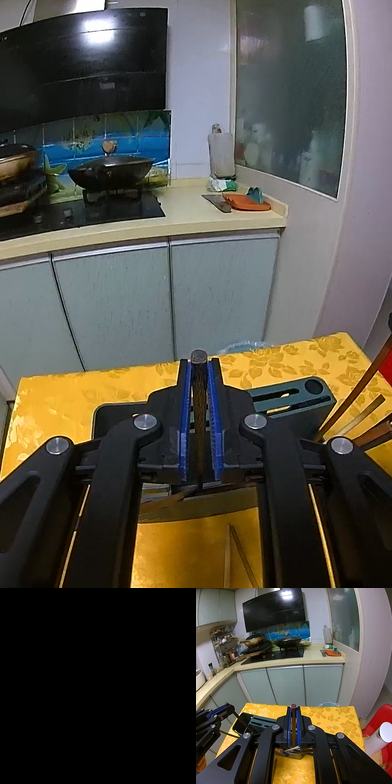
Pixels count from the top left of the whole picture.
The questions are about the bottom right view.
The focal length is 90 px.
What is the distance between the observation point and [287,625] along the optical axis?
1.092 m

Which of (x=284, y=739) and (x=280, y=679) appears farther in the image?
(x=280, y=679)

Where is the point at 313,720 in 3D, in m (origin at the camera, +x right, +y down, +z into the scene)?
(0.094, 0.161, 0.410)

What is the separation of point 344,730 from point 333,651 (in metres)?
0.792

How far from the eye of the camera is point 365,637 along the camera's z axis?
1.225 feet

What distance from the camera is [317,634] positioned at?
1126mm

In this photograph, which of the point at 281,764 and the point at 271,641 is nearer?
the point at 281,764

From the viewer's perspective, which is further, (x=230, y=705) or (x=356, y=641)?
(x=356, y=641)

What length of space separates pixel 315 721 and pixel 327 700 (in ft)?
2.304

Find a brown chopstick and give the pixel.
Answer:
(293, 723)

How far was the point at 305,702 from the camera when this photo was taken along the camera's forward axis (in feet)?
3.569

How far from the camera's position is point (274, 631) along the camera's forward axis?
1.158 meters

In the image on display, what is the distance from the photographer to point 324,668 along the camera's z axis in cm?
82.1

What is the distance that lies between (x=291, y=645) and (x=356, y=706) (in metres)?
0.891

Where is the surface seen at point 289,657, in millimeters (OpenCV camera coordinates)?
(-50, -281, 890)

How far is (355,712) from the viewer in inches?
15.62

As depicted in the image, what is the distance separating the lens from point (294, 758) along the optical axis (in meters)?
0.264

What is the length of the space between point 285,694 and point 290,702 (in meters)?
0.128
